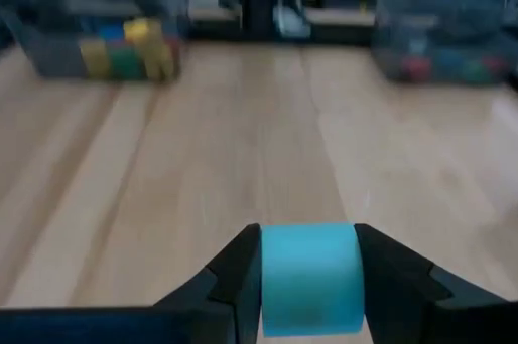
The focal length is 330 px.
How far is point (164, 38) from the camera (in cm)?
39.5
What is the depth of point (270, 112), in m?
0.39
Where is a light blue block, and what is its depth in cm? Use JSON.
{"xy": [312, 272], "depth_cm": 9.3}
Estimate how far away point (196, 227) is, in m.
0.26
